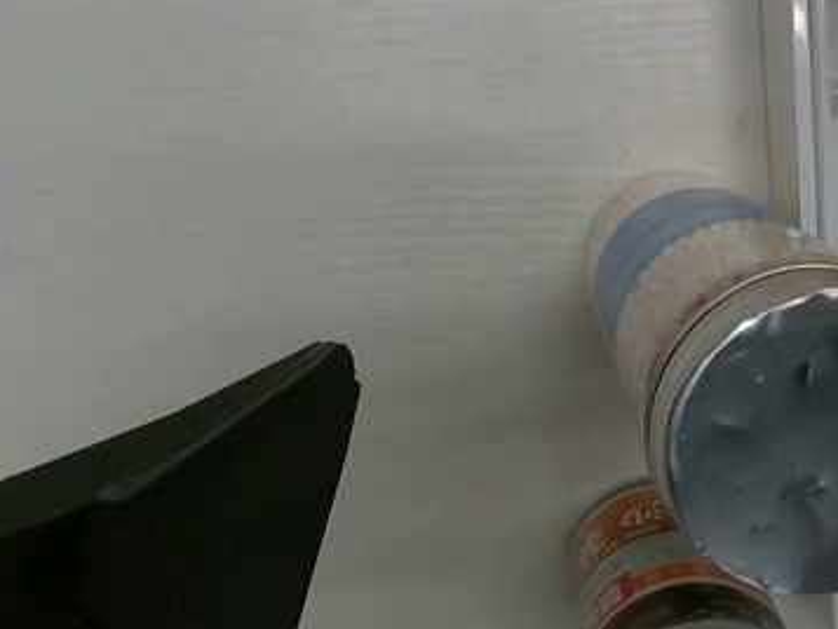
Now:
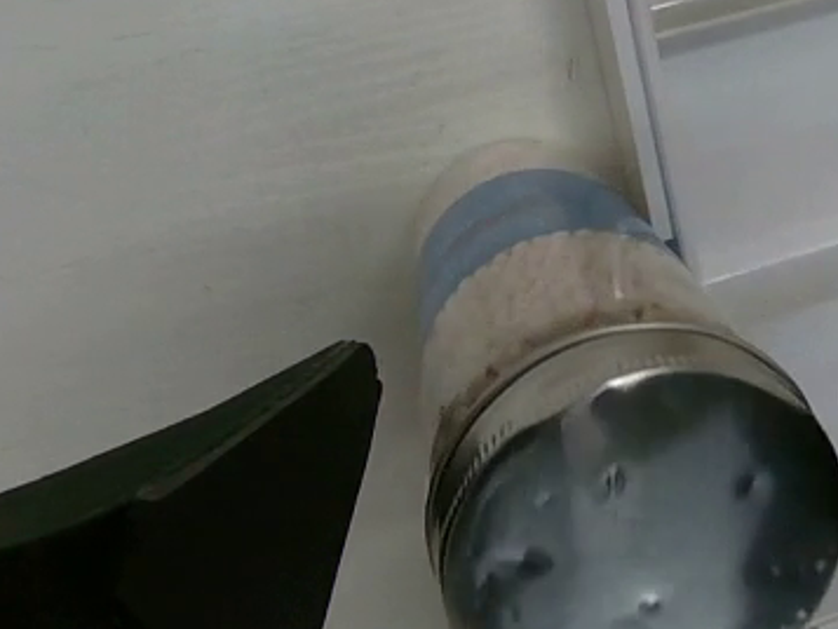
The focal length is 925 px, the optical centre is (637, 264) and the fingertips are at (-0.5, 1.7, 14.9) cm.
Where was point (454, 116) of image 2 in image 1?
[635, 145]
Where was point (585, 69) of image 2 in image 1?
[754, 122]
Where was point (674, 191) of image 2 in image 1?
[826, 228]
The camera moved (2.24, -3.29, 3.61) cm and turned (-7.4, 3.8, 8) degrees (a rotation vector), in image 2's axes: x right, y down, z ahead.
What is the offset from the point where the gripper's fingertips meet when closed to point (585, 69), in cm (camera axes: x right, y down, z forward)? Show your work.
Match in image 1: (754, 122)
Lens distortion: small
Corrected for the turn = (754, 122) rotated by (7.4, -3.8, -8) degrees = (665, -13)
Shift in y = -13 - 69 = -82 px
Pixels from centre = -13 - 264 = -277 px
Depth = (focal length × move down - pixels from centre × move ahead) / shift = (925 × (-3.29) - (-277) × 3.61) / (-82) = (-3043.25 - (-999.97)) / (-82) = -2043.28 / (-82) = 24.9 cm
Right of the camera = (x - centre x) × depth / focal length = (585 - 637) × 24.9 / 925 = -1.4 cm
Down from the camera = (y - centre y) × depth / focal length = (69 - 264) × 24.9 / 925 = -5.2 cm
From the fingertips = (right, down, depth) - fingertips = (-1.4, -5.2, 24.9) - (-0.5, 1.7, 14.9) = (-0.9, -6.9, 10.0) cm
Between the fingers? no
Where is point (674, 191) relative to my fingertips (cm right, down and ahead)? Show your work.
Match in image 1: (826, 228)
Lens distortion: small
Corrected for the turn = (826, 228) rotated by (7.4, -3.8, -8) degrees = (750, 87)
Shift in y = 87 - 191 = -104 px
Pixels from centre = 87 - 264 = -177 px
Depth = (focal length × move down - pixels from centre × move ahead) / shift = (925 × (-3.29) - (-177) × 3.61) / (-104) = (-3043.25 - (-638.97)) / (-104) = -2404.28 / (-104) = 23.1 cm
Right of the camera = (x - centre x) × depth / focal length = (674 - 637) × 23.1 / 925 = 0.9 cm
Down from the camera = (y - centre y) × depth / focal length = (191 - 264) × 23.1 / 925 = -1.8 cm
From the fingertips = (right, down, depth) - fingertips = (0.9, -1.8, 23.1) - (-0.5, 1.7, 14.9) = (1.4, -3.5, 8.2) cm
Between the fingers? no
